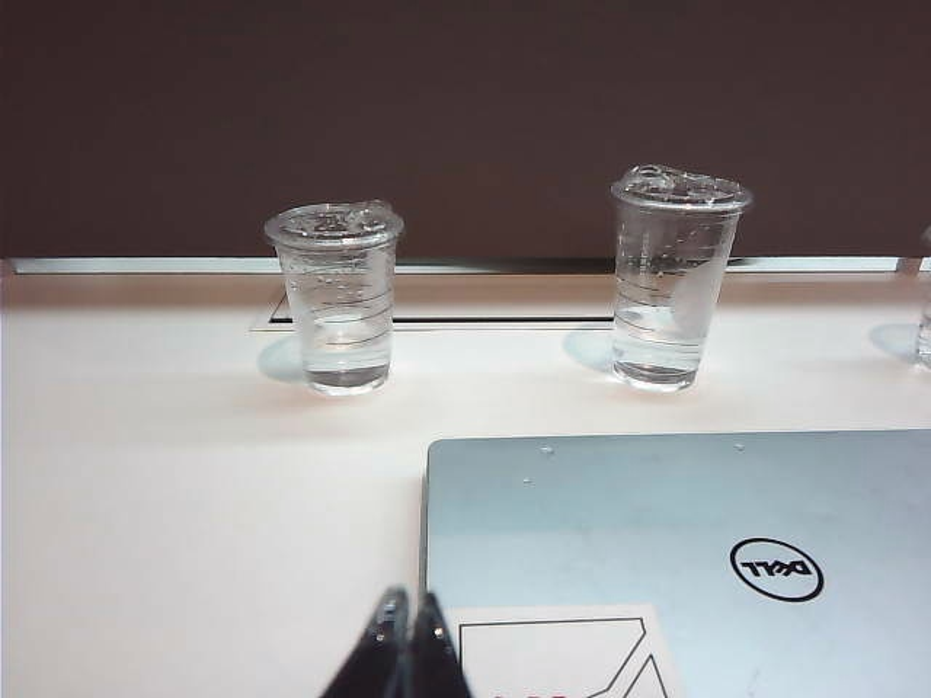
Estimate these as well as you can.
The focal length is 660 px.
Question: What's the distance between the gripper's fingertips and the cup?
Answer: 0.376 metres

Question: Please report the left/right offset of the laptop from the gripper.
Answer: 0.105 metres to the right

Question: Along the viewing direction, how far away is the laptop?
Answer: 0.313 metres

